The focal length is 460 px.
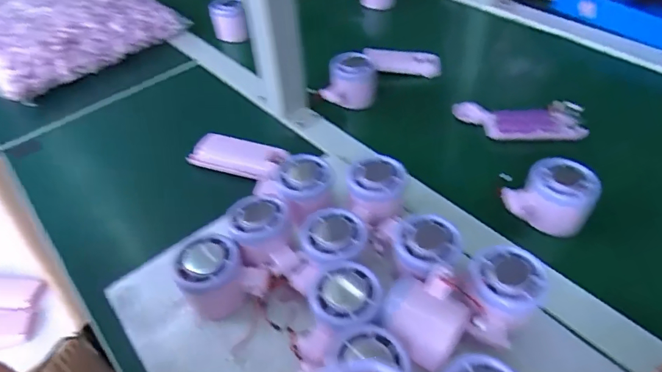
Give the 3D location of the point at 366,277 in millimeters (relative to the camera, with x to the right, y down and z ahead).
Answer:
(27, 71, 356)

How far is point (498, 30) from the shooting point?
795 mm

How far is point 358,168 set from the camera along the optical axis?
0.444m

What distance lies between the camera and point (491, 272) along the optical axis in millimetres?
350

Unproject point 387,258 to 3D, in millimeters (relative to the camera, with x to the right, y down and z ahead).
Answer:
(53, 67, 423)

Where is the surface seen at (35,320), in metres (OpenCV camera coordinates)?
(-0.360, 0.164, 0.557)

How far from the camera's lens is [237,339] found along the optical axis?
14.92 inches

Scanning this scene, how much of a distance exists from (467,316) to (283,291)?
0.518ft

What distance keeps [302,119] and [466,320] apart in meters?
0.361

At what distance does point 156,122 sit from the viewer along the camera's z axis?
849 millimetres

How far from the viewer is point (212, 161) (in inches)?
21.02

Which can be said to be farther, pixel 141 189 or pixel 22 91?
pixel 141 189

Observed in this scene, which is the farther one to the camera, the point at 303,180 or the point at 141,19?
the point at 141,19

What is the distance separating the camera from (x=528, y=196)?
444 millimetres

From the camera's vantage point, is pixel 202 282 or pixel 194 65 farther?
pixel 194 65

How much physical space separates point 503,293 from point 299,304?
6.59 inches

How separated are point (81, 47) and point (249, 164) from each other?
0.391 metres

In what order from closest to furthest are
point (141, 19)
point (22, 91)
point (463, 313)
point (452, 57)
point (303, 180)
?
point (463, 313) → point (303, 180) → point (22, 91) → point (141, 19) → point (452, 57)

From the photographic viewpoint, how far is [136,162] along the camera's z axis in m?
0.930

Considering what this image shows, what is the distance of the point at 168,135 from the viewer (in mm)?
861

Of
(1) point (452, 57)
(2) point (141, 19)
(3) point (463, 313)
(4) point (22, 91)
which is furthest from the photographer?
(1) point (452, 57)

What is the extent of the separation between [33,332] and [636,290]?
95.7 cm

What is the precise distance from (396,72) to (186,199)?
533mm
